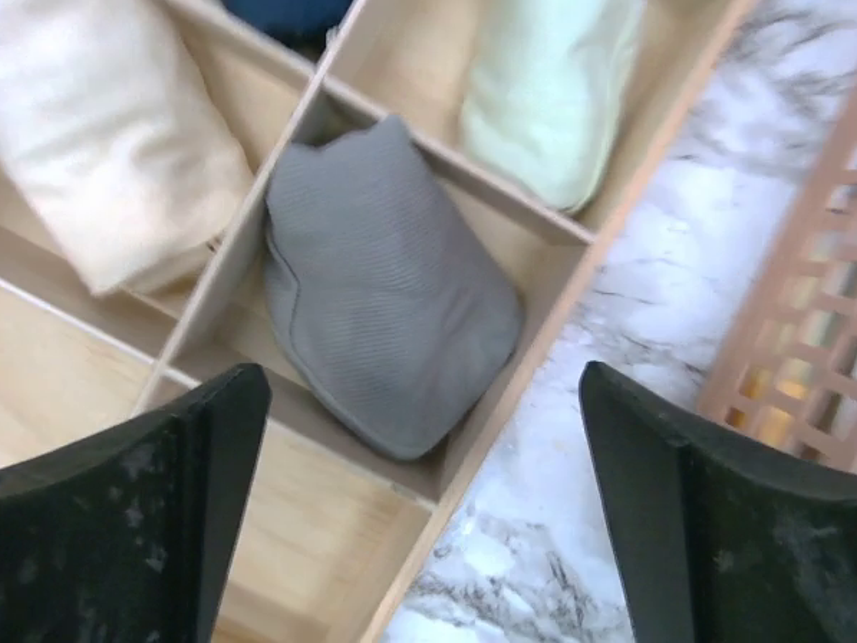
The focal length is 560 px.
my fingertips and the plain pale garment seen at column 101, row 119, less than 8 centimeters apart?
No
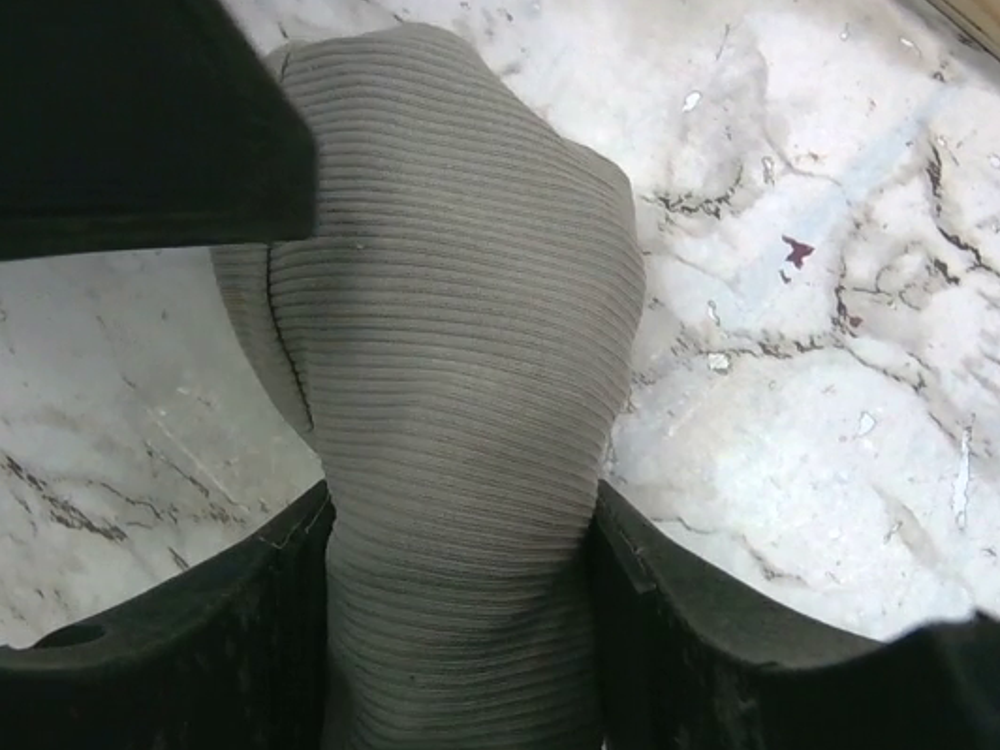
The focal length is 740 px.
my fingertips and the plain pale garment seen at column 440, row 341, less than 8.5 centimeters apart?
Yes
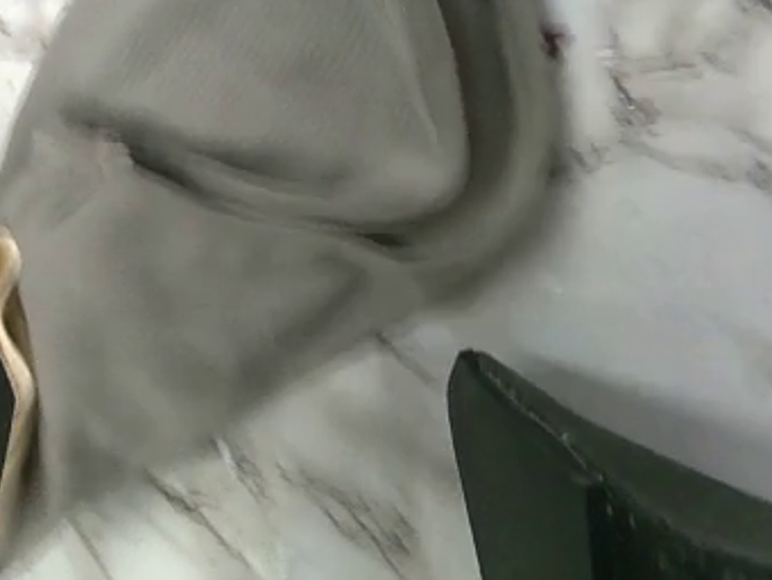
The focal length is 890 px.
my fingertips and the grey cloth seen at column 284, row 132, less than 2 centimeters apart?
No
